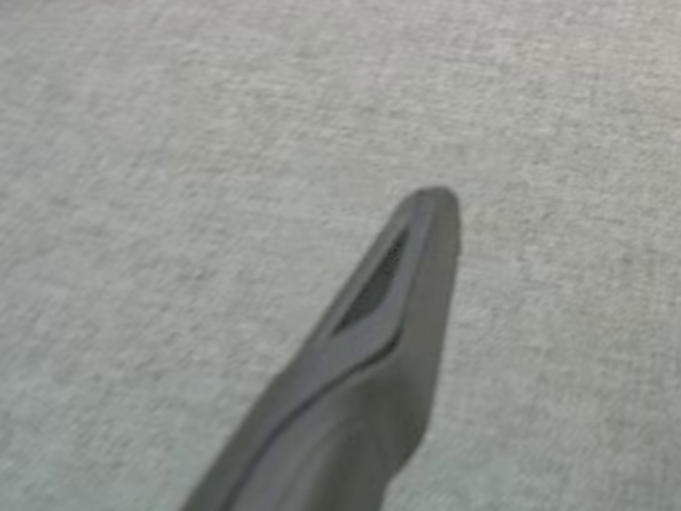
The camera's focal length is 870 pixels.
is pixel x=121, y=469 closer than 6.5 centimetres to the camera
no
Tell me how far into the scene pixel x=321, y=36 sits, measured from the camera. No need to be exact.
around 20 centimetres
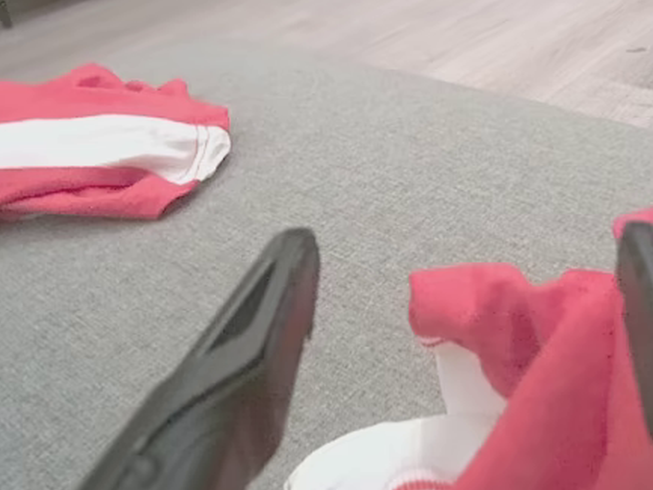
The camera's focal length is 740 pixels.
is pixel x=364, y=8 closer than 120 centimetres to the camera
no
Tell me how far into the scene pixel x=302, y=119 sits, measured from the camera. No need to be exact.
around 41 centimetres
